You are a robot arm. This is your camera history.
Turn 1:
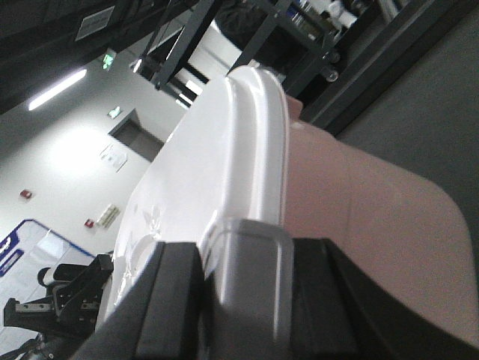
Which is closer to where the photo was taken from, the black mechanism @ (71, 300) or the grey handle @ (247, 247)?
grey handle

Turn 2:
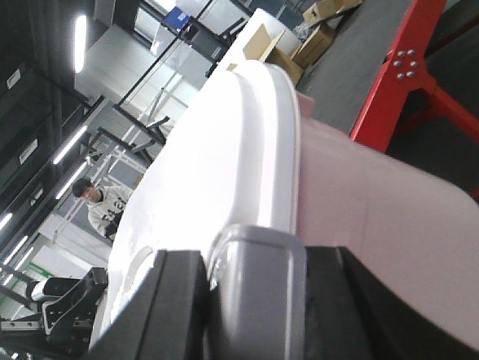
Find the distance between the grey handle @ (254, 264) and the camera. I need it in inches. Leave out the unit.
3.8

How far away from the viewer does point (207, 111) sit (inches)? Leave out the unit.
8.4

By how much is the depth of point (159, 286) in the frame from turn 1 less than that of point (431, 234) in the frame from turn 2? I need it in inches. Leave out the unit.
2.6

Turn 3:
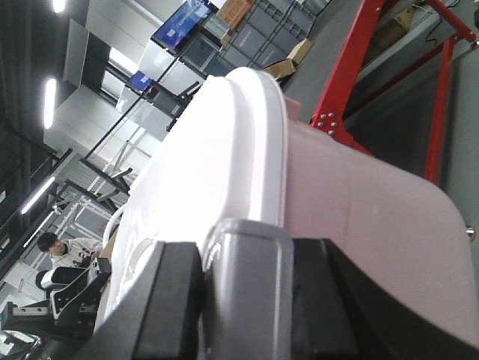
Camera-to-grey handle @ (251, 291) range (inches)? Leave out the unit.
3.5

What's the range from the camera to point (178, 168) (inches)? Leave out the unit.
8.3

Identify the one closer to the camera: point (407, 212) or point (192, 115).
point (407, 212)

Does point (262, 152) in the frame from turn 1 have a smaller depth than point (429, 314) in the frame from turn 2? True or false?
true

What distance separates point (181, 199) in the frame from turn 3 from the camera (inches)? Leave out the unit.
7.3

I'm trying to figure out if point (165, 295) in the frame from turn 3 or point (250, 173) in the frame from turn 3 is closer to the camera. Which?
point (165, 295) in the frame from turn 3

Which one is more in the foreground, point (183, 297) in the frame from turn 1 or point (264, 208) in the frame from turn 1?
point (183, 297) in the frame from turn 1

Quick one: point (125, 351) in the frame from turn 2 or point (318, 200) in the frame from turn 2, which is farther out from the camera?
point (318, 200) in the frame from turn 2

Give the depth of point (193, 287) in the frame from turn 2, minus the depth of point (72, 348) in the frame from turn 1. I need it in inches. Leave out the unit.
-13.0

